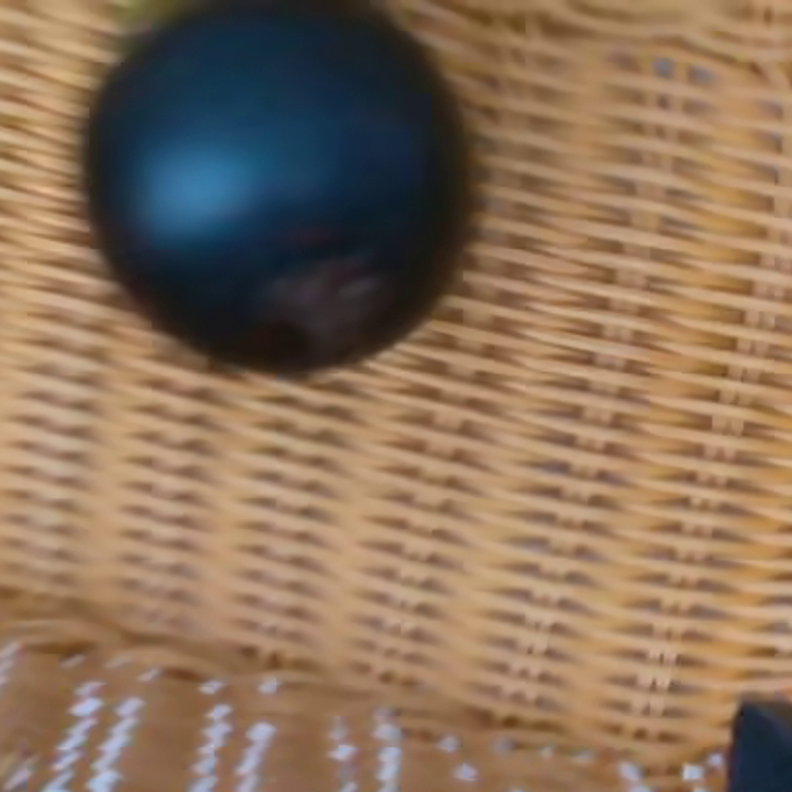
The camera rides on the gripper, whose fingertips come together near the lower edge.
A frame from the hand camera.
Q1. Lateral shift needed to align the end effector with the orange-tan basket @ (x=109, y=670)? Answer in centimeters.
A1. Left by 3.5 cm

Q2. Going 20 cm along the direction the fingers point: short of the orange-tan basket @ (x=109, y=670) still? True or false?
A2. False

